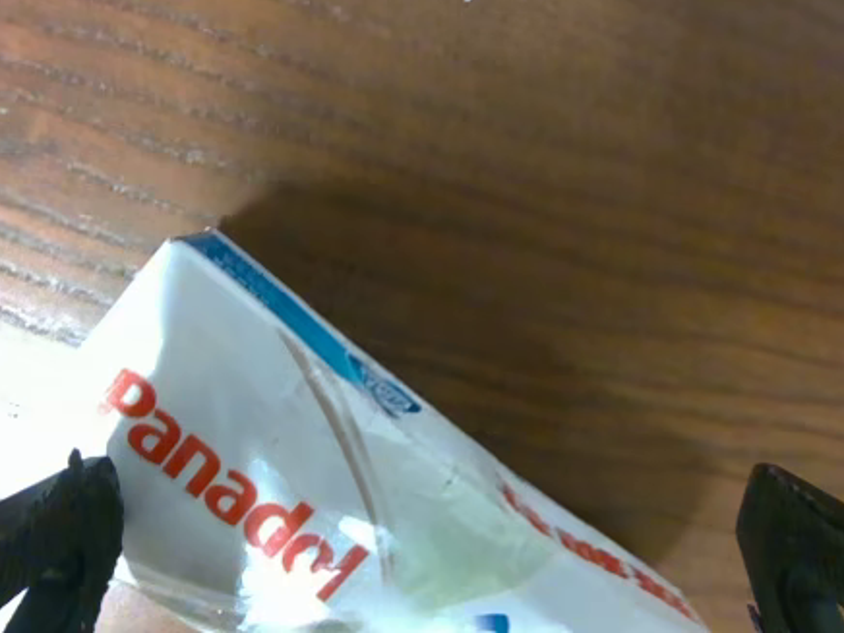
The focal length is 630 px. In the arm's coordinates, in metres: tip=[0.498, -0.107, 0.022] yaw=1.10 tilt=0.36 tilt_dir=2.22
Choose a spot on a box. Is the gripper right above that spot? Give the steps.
Box: pixel (378, 488)
Where the gripper would land: (426, 512)
Error right in the picture: about -0.008 m
Error up in the picture: about 0.004 m
Picture right, in the arm's axes = (cos(yaw), sin(yaw)) = (cos(1.10), sin(1.10)) = (0.454, 0.891)
Picture up, in the arm's axes = (-sin(yaw), cos(yaw)) = (-0.891, 0.454)
Move = error right * picture right + error up * picture up = -0.008 * (0.454, 0.891) + 0.004 * (-0.891, 0.454) = (-0.007, -0.005) m
Goal = tip + move = (0.498, -0.107) + (-0.007, -0.005) = (0.491, -0.112) m
Length of the move = sqrt((-0.007)^2 + (-0.005)^2) = 0.009 m
Lined up (within 0.02 m)? 0.009 < 0.02, so yes
